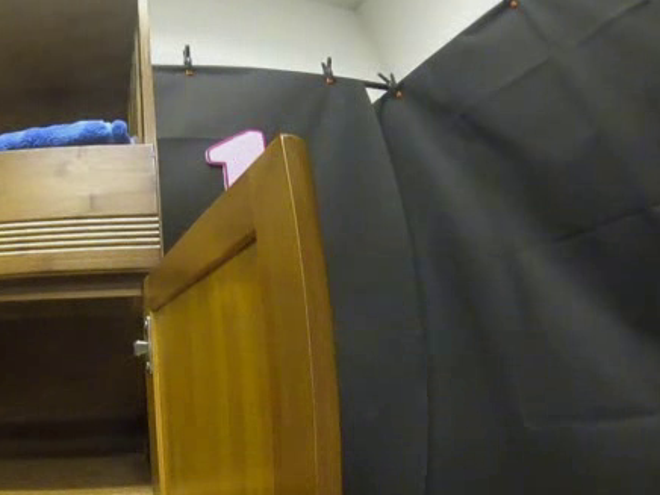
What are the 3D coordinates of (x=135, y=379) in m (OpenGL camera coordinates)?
(-0.308, -0.238, -0.697)

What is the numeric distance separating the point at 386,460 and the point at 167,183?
87.0 centimetres

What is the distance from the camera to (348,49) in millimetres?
1993

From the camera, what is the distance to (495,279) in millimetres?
1064

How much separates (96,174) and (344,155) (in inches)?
35.47

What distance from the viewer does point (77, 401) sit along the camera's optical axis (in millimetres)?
639

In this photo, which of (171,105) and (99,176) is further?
(171,105)

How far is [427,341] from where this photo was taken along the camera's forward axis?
3.778 ft

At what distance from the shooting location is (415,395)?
42.92 inches

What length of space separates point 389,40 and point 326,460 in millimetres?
2226

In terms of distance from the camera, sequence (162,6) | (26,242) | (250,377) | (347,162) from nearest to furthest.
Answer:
(250,377) → (26,242) → (347,162) → (162,6)

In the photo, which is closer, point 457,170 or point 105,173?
point 105,173

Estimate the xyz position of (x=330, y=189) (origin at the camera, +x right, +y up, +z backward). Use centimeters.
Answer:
(0.8, 16.3, -121.5)

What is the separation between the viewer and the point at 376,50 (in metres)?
2.052

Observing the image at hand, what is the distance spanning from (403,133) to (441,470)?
3.247ft

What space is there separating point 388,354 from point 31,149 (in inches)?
35.59

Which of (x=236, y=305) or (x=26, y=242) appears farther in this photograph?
(x=26, y=242)

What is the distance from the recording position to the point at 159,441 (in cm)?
37.4

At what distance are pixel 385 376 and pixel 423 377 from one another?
4.11 inches

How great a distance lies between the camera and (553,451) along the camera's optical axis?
2.744ft

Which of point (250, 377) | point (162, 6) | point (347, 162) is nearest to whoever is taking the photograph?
point (250, 377)

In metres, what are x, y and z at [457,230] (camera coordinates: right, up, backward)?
(0.317, 0.057, -1.169)

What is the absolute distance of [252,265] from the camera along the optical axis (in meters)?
0.236
